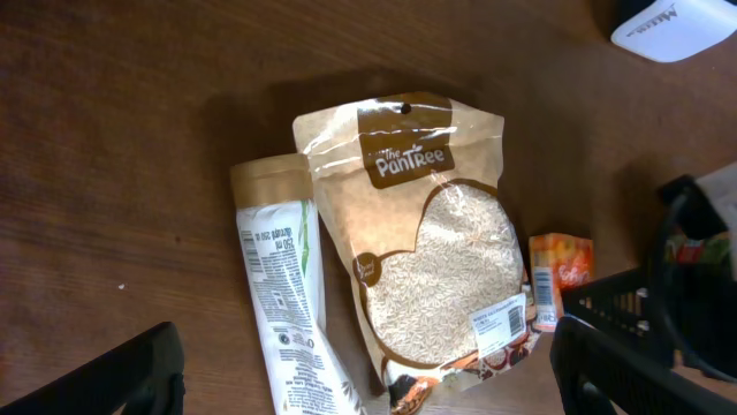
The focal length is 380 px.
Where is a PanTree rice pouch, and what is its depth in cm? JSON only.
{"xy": [403, 150], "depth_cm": 27.3}
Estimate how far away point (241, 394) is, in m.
0.25
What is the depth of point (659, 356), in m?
0.23
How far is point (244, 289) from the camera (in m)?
0.25
